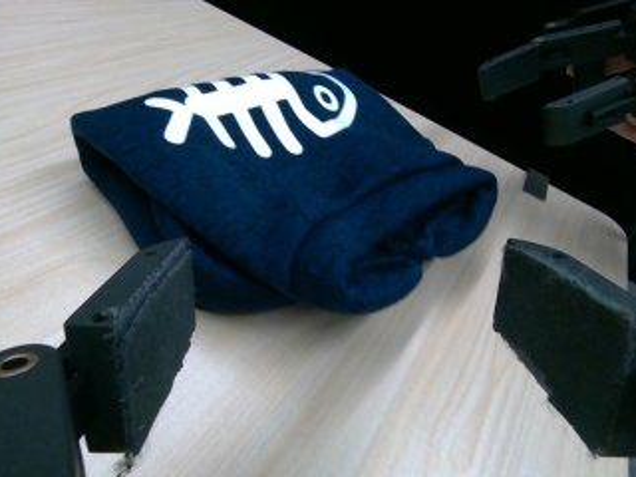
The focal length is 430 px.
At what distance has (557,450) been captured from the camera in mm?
195

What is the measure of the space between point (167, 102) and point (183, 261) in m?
0.154

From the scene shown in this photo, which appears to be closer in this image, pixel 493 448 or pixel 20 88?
pixel 493 448

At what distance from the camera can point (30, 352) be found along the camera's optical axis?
62 mm

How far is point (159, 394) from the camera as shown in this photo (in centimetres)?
7.9

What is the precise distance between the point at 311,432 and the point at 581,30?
283 mm

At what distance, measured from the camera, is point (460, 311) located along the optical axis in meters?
0.242

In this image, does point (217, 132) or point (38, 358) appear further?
point (217, 132)

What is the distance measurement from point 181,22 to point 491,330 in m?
0.400

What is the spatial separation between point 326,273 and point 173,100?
0.125m

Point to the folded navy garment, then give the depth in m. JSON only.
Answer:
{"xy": [285, 183], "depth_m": 0.218}

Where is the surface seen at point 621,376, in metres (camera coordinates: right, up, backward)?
(0.047, -0.021, -0.067)

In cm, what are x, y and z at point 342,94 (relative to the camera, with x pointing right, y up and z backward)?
(1.7, 9.7, -29.2)

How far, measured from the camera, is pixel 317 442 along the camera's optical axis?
16.7 centimetres

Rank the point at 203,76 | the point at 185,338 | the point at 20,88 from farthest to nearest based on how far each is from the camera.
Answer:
1. the point at 203,76
2. the point at 20,88
3. the point at 185,338

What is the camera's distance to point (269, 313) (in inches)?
8.04

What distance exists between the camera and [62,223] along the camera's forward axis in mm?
207

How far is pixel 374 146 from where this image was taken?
25.2 centimetres
